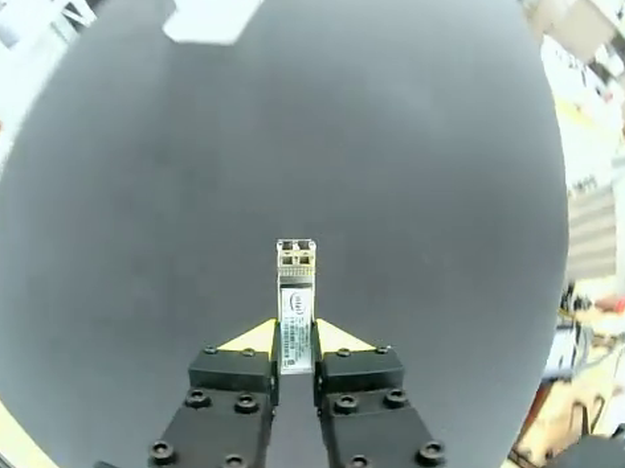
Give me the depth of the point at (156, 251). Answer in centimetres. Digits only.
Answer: 17.8
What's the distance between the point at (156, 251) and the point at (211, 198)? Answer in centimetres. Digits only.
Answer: 5.6
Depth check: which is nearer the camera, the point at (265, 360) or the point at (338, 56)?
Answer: point at (265, 360)
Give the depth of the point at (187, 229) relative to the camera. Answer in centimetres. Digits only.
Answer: 18.1
